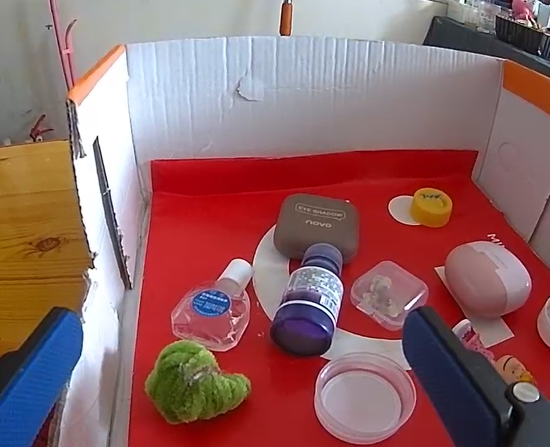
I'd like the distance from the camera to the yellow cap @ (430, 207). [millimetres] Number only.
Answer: 252
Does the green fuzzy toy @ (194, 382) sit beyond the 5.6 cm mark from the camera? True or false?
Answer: true
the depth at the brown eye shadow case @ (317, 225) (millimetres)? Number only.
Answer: 228
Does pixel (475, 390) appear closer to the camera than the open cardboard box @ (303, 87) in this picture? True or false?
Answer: true
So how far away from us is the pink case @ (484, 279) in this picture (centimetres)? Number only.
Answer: 18.4
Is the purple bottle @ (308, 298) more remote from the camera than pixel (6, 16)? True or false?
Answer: false
